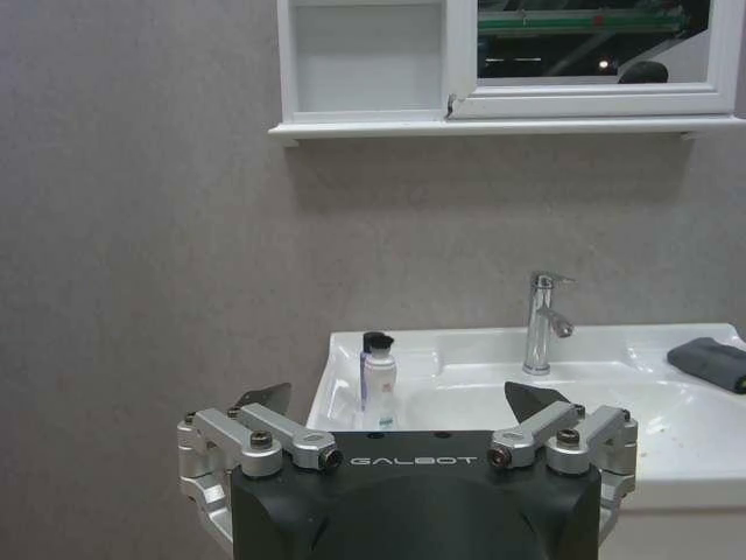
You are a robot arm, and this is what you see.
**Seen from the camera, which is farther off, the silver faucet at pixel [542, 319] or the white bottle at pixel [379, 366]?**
the silver faucet

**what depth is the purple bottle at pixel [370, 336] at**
60.2 cm

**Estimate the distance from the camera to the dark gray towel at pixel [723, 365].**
76.8 cm

